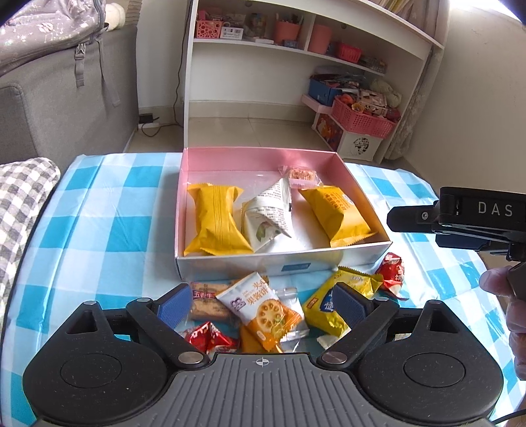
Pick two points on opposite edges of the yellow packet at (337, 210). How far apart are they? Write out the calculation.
Actual span ≈ 5.1 cm
Endpoints: (319, 221), (353, 202)
Span in the image = sqrt((353 - 319)^2 + (221 - 202)^2) = 39 px
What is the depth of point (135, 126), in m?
0.946
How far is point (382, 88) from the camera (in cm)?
94.5
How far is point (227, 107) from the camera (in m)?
1.185
